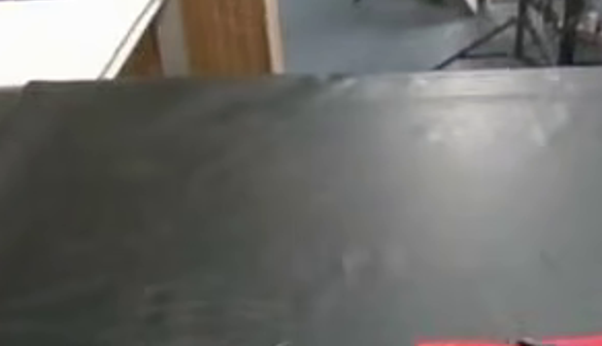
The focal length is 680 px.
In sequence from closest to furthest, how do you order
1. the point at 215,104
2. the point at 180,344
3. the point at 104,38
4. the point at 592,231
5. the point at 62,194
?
the point at 180,344
the point at 592,231
the point at 62,194
the point at 215,104
the point at 104,38

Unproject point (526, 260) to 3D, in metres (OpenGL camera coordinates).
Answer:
(0.111, -0.043, -0.320)

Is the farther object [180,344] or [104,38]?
[104,38]

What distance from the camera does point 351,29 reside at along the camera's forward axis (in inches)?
114.52

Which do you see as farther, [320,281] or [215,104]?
[215,104]

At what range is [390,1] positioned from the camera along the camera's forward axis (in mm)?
3210

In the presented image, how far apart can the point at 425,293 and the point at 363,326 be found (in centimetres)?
3.5

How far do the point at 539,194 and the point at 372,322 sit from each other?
139 mm

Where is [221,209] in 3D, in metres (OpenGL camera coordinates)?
(-0.042, -0.020, -0.376)

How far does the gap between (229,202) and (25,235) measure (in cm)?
10.4

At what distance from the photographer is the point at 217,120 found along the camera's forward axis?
465 mm

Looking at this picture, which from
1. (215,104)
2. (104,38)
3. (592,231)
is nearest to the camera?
(592,231)

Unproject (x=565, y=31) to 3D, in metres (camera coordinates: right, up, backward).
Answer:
(0.867, 0.462, -2.144)

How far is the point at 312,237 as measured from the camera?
34.8 centimetres

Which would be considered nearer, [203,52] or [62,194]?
[62,194]

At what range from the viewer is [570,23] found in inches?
83.18

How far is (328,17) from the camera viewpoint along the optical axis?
3051 mm

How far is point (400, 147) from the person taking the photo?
0.421m

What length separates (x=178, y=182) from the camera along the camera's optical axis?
0.401m

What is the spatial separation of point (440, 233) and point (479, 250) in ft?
0.074

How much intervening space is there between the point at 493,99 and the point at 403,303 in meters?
0.222

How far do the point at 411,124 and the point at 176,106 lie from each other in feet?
0.541

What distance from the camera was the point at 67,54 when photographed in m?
0.624
